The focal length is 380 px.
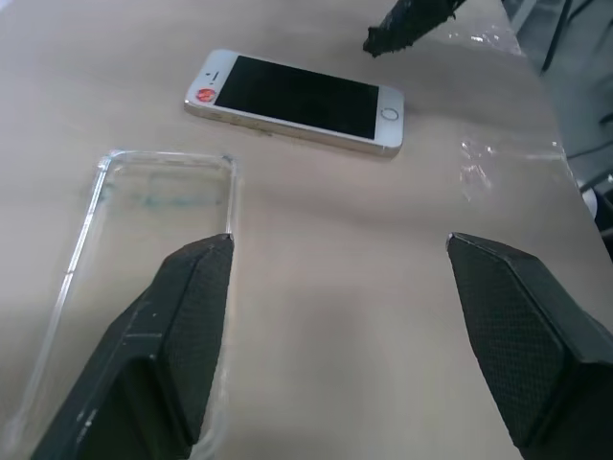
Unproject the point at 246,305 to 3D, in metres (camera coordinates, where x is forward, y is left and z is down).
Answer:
(0.139, 0.022, 0.027)

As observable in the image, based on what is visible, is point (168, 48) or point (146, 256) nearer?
point (146, 256)

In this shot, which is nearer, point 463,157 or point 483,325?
point 483,325

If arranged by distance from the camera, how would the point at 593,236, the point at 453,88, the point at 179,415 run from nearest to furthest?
the point at 179,415 < the point at 593,236 < the point at 453,88

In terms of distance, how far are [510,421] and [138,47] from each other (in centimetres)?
24.4

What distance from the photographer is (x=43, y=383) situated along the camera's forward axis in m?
0.11

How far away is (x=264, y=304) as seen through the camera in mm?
140

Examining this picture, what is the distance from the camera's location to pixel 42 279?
0.13m

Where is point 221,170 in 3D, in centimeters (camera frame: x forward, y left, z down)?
(17.6, 4.0, -2.9)

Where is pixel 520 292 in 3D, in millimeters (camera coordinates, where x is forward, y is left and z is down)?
(68, -39, 11)

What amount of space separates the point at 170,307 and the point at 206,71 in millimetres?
182

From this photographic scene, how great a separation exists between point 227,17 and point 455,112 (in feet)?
0.52

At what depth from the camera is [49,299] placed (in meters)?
0.13

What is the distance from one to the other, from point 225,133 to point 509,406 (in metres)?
0.17

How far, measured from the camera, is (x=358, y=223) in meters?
0.17

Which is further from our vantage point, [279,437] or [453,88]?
[453,88]

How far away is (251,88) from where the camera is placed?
20.9 centimetres

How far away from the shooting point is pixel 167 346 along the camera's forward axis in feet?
0.20

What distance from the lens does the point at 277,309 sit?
139mm

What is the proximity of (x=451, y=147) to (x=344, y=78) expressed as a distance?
78 millimetres

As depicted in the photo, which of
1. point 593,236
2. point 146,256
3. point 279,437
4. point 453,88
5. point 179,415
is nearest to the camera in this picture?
point 179,415

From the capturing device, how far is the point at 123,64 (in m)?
0.20

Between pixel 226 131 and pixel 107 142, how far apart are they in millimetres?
55
